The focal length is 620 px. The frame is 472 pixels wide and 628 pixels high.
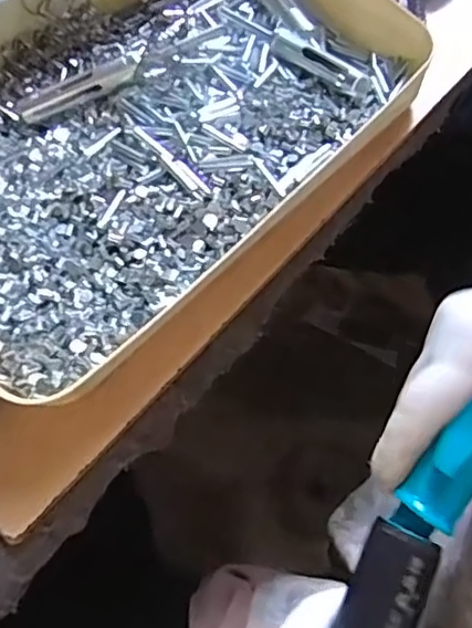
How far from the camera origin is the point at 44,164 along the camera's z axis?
1.214ft

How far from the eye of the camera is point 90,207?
0.35 m

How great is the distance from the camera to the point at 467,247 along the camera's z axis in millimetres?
658

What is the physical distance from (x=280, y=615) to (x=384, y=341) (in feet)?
1.78

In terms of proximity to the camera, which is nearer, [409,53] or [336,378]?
[409,53]

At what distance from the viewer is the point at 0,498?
0.34 m

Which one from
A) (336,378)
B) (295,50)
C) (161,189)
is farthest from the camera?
(336,378)

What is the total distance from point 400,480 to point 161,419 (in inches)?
5.33

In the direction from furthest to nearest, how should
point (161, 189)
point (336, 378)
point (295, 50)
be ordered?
1. point (336, 378)
2. point (295, 50)
3. point (161, 189)

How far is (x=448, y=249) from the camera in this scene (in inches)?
26.18

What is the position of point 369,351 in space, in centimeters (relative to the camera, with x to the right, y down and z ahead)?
(20.5, 5.2, 93.1)

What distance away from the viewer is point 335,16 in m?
0.42

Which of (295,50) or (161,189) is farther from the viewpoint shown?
(295,50)

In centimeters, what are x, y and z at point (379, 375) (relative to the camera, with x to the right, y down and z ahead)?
(21.5, 8.7, 91.1)

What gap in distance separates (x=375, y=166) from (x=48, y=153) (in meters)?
0.20

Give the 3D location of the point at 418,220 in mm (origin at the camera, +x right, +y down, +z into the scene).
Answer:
(203, -105, 660)

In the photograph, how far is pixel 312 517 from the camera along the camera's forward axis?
0.86 meters

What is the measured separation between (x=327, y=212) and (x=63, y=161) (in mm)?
159

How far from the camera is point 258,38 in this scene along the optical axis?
41.0cm

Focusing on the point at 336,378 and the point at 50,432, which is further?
the point at 336,378

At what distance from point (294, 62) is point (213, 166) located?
10.3 cm

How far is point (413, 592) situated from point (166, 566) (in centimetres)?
32.0

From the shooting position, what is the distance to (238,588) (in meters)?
0.49
